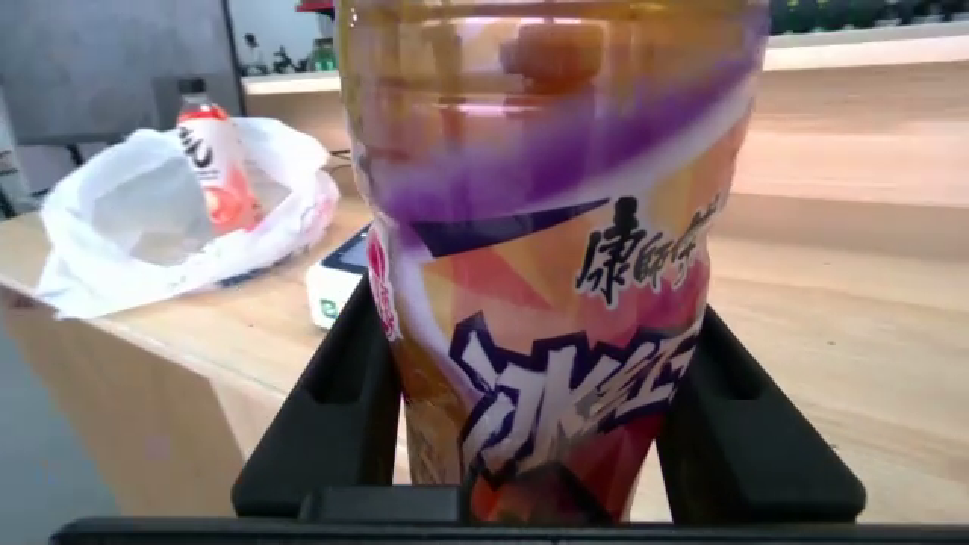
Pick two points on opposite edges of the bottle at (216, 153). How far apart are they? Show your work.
Real size ≈ 6.2 cm
Edge pixels: (192, 163), (241, 145)
Apparent size = √((241 - 192)² + (163 - 145)²) = 52 px
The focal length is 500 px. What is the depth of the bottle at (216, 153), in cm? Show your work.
Distance = focal length · real size / apparent size = 500 · 6.2 / 52 = 59.6 cm
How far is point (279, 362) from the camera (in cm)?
42.3
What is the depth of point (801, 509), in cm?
6.3
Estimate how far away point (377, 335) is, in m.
0.096
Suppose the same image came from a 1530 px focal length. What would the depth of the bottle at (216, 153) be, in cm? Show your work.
Distance = focal length · real size / apparent size = 1530 · 6.2 / 52 = 182.4 cm
